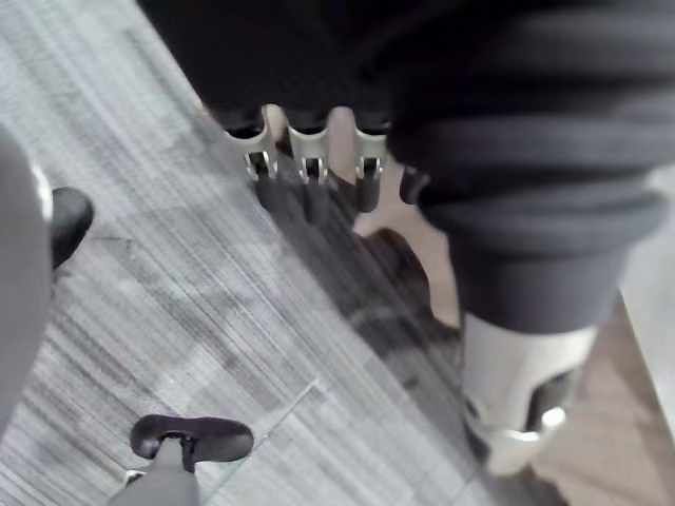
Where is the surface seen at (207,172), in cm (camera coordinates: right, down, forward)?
(-24.8, -15.8, 56.4)

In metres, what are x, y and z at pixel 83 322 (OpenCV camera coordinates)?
(-0.410, 0.093, 0.496)

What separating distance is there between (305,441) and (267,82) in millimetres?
672

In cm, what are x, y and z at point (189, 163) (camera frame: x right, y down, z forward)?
(-27.4, -16.9, 55.3)

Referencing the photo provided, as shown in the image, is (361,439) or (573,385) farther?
(361,439)

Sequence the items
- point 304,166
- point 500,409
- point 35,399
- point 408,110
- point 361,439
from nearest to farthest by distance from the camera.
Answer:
point 408,110
point 500,409
point 304,166
point 35,399
point 361,439

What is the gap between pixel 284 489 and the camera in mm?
600

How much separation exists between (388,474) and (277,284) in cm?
47.4

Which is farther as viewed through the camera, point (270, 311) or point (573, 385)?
point (270, 311)

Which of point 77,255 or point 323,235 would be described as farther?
point 323,235

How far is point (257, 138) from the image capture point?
0.427ft

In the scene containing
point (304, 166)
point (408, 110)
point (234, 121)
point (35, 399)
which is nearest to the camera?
point (408, 110)

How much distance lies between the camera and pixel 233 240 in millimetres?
579

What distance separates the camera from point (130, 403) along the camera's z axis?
20.36 inches

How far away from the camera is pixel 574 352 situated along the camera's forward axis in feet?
0.211

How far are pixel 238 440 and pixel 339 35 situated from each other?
25.42 inches

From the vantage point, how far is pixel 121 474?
510 millimetres

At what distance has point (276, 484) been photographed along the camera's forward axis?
0.597 m

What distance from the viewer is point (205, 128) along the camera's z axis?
565mm

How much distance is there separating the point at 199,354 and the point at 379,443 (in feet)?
1.349

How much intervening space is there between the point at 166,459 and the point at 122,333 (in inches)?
8.09

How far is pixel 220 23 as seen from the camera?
62 mm
